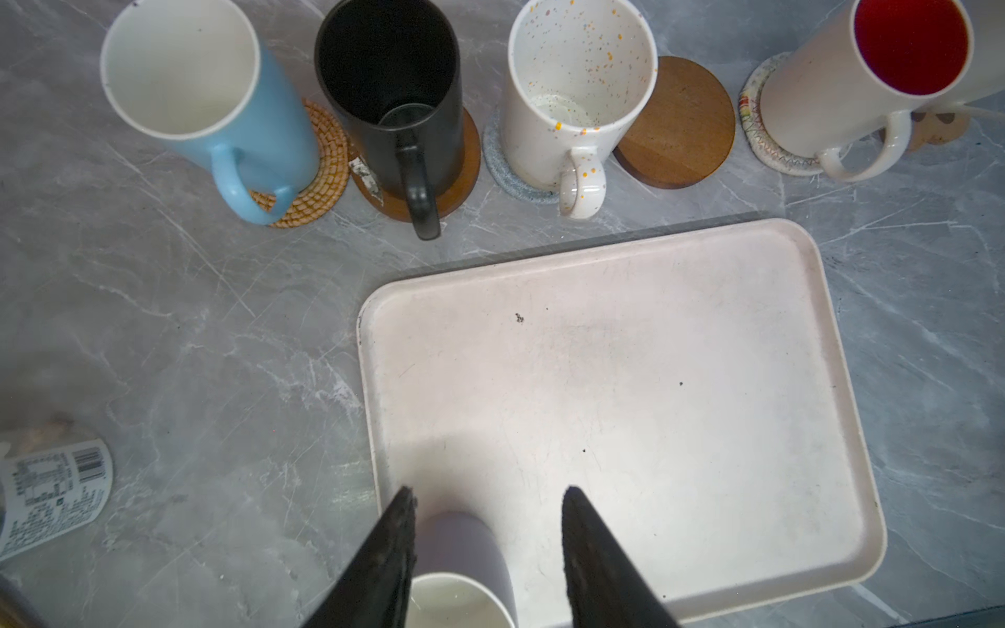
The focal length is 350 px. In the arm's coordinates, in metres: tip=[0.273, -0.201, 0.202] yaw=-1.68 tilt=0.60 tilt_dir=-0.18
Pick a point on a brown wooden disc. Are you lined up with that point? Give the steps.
Brown wooden disc: pixel (675, 145)
Where the gripper would land if lowered straight down: (475, 410)
Error right in the picture ≈ 0.169 m
Error up in the picture ≈ 0.206 m
Picture right, in the arm's axes = (cos(yaw), sin(yaw)) = (cos(-1.68), sin(-1.68)) = (-0.109, -0.994)
Picture up, in the arm's axes = (-sin(yaw), cos(yaw)) = (0.994, -0.109)
Move = error right × picture right + error up × picture up = 0.169 × (-0.109, -0.994) + 0.206 × (0.994, -0.109) = (0.186, -0.190) m
Target = tip + move = (0.273, -0.201) + (0.186, -0.190) = (0.459, -0.391) m
Length of the move = √(0.186² + (-0.190)²) = 0.266 m
Lined up (within 0.02 m)? 0.266 ≥ 0.02, so no
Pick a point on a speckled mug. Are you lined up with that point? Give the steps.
Speckled mug: pixel (581, 51)
Where the gripper would land if lowered straight down: (475, 410)
Error right in the picture ≈ 0.073 m
Error up in the picture ≈ 0.240 m
Picture right, in the arm's axes = (cos(yaw), sin(yaw)) = (cos(-1.68), sin(-1.68)) = (-0.109, -0.994)
Picture up, in the arm's axes = (-sin(yaw), cos(yaw)) = (0.994, -0.109)
Move = error right × picture right + error up × picture up = 0.073 × (-0.109, -0.994) + 0.240 × (0.994, -0.109) = (0.231, -0.099) m
Target = tip + move = (0.273, -0.201) + (0.231, -0.099) = (0.504, -0.300) m
Length of the move = √(0.231² + (-0.099)²) = 0.251 m
Lined up (within 0.02 m)? 0.251 ≥ 0.02, so no
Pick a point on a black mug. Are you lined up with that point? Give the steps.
Black mug: pixel (385, 48)
Where the gripper would land if lowered straight down: (475, 410)
Error right in the picture ≈ -0.061 m
Error up in the picture ≈ 0.227 m
Picture right, in the arm's axes = (cos(yaw), sin(yaw)) = (cos(-1.68), sin(-1.68)) = (-0.109, -0.994)
Picture up, in the arm's axes = (-sin(yaw), cos(yaw)) = (0.994, -0.109)
Move = error right × picture right + error up × picture up = -0.061 × (-0.109, -0.994) + 0.227 × (0.994, -0.109) = (0.232, 0.036) m
Target = tip + move = (0.273, -0.201) + (0.232, 0.036) = (0.505, -0.165) m
Length of the move = √(0.232² + 0.036²) = 0.235 m
Lined up (within 0.02 m)? 0.235 ≥ 0.02, so no
